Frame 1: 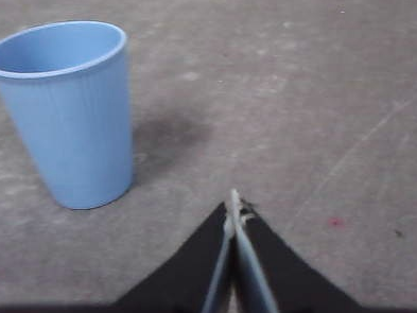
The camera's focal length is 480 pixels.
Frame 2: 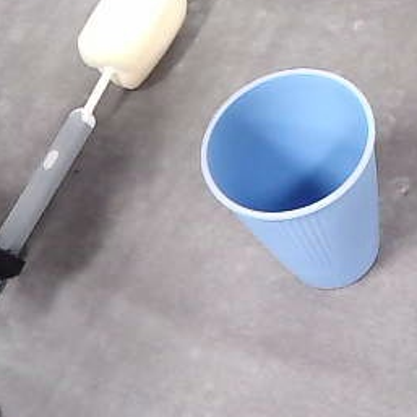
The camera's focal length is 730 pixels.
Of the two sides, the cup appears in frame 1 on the left.
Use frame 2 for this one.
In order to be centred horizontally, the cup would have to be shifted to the left.
